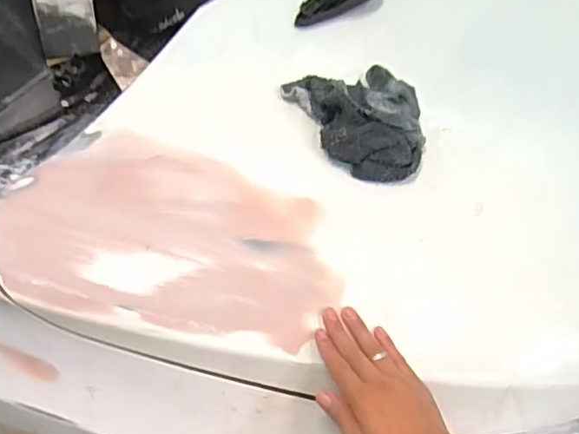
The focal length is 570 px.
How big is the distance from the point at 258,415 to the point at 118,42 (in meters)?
0.47

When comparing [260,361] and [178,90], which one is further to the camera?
[178,90]

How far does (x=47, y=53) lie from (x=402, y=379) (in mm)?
559

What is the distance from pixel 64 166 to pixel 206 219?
0.16 metres

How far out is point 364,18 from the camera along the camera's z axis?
767 millimetres

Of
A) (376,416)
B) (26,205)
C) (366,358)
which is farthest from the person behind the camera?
(26,205)

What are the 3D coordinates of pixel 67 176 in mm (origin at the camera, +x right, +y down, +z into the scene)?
(-234, -40, 622)

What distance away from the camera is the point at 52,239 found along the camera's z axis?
588 mm

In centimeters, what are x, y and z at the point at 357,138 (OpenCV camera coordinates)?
(7.2, -8.1, 62.7)

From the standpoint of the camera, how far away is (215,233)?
0.61 m

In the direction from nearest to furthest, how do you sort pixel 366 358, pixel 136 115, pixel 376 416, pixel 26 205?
1. pixel 376 416
2. pixel 366 358
3. pixel 26 205
4. pixel 136 115

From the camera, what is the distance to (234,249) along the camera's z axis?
602 mm

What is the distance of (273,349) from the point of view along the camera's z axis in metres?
0.58

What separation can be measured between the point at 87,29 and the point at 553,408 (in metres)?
0.69

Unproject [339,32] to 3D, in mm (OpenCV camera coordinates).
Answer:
(63, -223, 743)

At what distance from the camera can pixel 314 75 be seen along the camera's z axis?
0.70 metres

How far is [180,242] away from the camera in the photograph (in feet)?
1.98

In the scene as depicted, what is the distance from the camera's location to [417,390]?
52.0 cm

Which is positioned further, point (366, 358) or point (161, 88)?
point (161, 88)

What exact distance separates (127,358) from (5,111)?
1.103 ft

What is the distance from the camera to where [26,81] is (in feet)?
2.36

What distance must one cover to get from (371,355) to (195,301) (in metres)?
0.19

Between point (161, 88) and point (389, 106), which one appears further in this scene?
point (161, 88)
